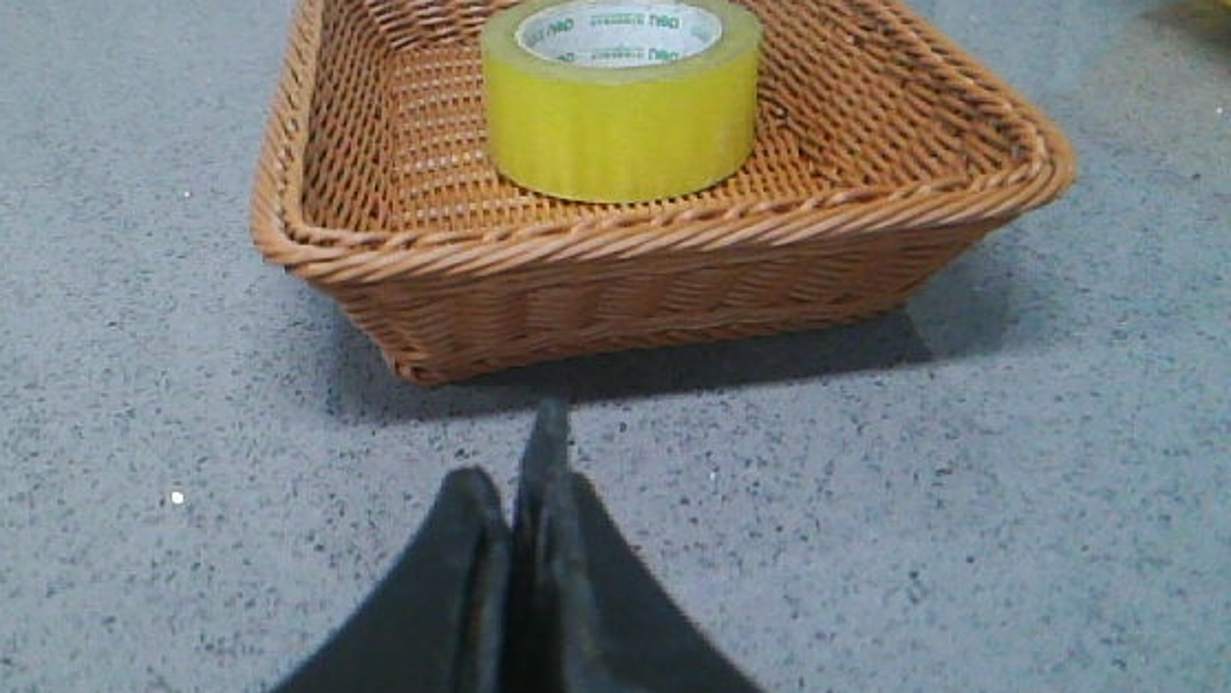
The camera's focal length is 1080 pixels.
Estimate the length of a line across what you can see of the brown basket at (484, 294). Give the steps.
True size ≈ 24.4 cm
Opposite edges: (257, 179), (981, 66)
Apparent size = sqrt((981 - 257)^2 + (179 - 66)^2) = 733 px
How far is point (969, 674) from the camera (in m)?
0.248
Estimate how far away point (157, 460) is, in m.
0.332
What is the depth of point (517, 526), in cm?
11.2
